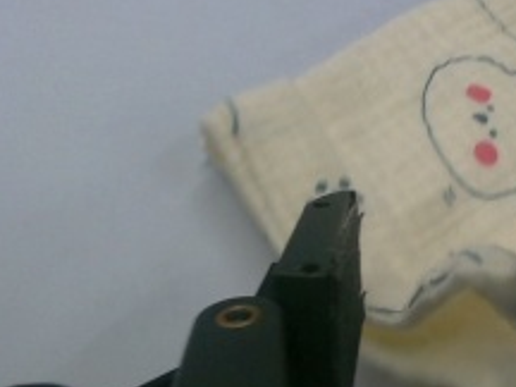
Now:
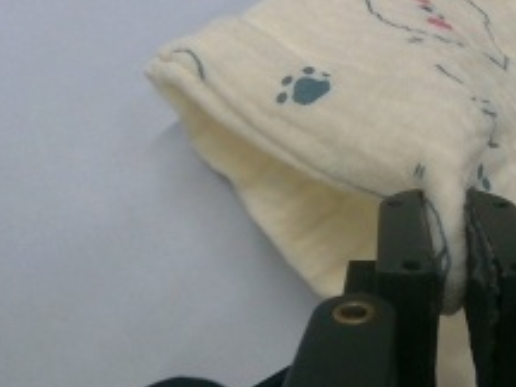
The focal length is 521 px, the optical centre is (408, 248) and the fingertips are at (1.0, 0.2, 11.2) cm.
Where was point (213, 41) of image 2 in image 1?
[258, 102]
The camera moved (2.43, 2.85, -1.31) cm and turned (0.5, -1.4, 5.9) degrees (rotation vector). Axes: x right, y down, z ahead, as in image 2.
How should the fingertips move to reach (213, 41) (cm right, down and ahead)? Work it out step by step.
Same point in image 1: (258, 102)
Lens distortion: small
Without the rotation = (258, 102) rotated by (-0.5, 1.4, -5.9) degrees = (258, 123)
Parallax in y = 123 - 41 = 82 px
Pixels from centre = 123 - 248 = -125 px
Depth = (focal length * move down - pixels from centre * move ahead) / parallax = (521 * 2.85 - (-125) * (-1.31)) / 82 = (1484.85 - 163.75) / 82 = 1321.1 / 82 = 16.1 cm
Right of the camera = (x - centre x) * depth / focal length = (213 - 408) * 16.1 / 521 = -6.0 cm
Down from the camera = (y - centre y) * depth / focal length = (41 - 248) * 16.1 / 521 = -6.4 cm
From the fingertips = (right, down, depth) - fingertips = (-6.0, -6.4, 16.1) - (1.0, 0.2, 11.2) = (-7.0, -6.6, 4.9) cm
Between the fingers? no
